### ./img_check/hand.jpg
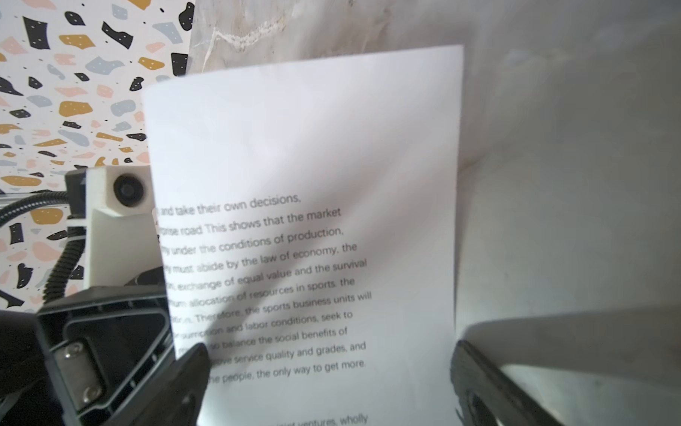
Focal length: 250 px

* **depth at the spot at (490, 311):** 8.8 centimetres.
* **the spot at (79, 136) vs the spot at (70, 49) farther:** The spot at (79, 136).
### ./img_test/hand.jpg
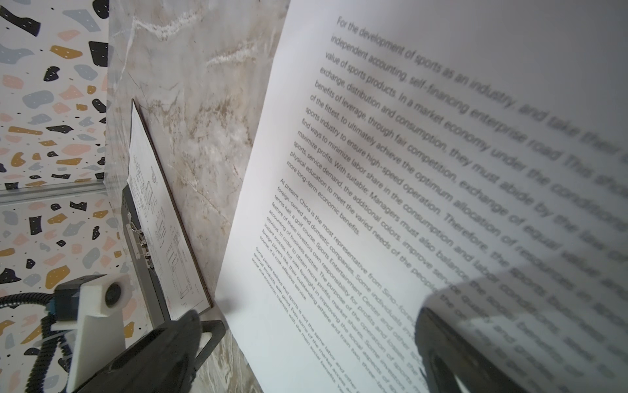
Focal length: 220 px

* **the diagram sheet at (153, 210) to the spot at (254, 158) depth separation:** 20.4 centimetres.
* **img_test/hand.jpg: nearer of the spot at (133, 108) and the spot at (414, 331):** The spot at (414, 331).
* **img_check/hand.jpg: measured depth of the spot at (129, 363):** 11.5 centimetres.
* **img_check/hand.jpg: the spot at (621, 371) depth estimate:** 6.5 centimetres.
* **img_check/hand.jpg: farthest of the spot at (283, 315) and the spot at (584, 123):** The spot at (283, 315).
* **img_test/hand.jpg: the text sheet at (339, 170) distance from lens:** 11.1 centimetres.
